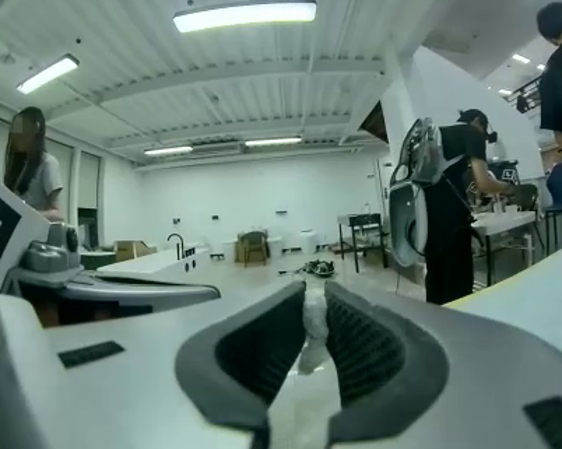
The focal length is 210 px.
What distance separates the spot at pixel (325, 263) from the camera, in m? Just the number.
3.17
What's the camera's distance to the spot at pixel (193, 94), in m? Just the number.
2.73
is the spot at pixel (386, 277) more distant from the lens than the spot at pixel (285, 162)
no
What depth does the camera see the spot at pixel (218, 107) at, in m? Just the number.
3.19
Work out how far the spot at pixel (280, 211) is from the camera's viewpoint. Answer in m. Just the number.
4.69
